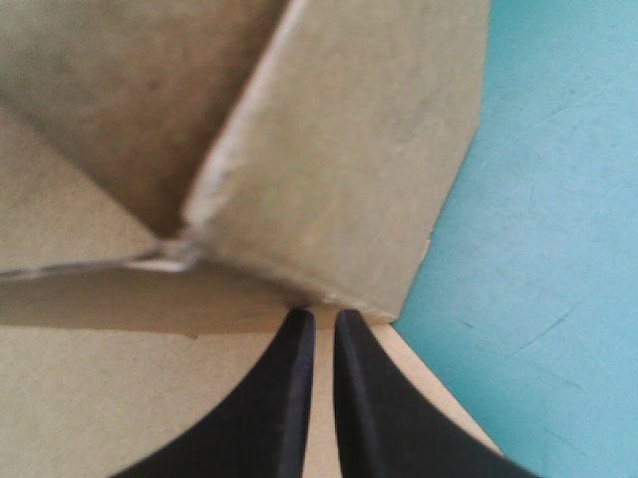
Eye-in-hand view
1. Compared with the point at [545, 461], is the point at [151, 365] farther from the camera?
yep
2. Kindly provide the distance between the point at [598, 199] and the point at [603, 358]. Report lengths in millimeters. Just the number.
68
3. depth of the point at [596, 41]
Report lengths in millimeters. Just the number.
238
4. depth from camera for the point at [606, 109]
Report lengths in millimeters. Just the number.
229
